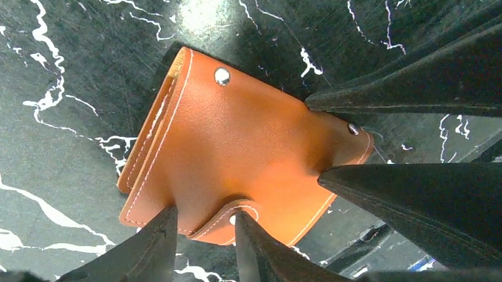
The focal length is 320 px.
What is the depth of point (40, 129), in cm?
12.5
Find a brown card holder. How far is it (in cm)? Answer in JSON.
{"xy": [235, 148], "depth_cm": 13.6}
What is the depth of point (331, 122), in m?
0.14
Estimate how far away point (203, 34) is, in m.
0.12
